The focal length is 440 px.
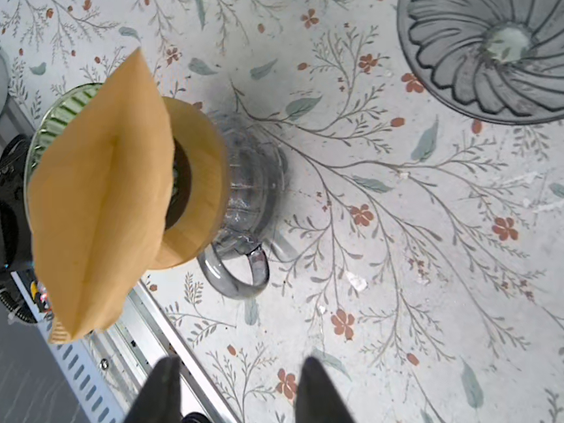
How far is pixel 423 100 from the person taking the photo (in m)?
0.308

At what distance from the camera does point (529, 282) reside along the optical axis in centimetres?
29.4

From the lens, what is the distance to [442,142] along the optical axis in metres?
0.306

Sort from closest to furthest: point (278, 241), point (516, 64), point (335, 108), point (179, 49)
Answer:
1. point (516, 64)
2. point (335, 108)
3. point (278, 241)
4. point (179, 49)

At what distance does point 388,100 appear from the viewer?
316 millimetres

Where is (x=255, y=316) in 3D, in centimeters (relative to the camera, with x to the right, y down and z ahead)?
(-2.3, 7.5, 36.5)

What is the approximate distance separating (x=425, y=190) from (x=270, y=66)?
14.7 centimetres

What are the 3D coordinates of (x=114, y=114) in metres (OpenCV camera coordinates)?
(-0.069, -0.038, 0.172)

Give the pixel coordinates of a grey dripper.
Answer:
[530,5]

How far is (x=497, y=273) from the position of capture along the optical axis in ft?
0.985

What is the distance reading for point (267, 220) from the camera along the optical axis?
1.072 feet

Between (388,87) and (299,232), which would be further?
(299,232)

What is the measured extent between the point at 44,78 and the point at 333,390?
0.479 m

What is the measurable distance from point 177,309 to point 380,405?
17.4cm

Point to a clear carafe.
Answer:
(249, 183)

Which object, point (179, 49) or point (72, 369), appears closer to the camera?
point (179, 49)

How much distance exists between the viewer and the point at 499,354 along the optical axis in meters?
0.304

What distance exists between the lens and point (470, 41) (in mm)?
272

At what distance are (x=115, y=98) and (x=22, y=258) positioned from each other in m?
0.282
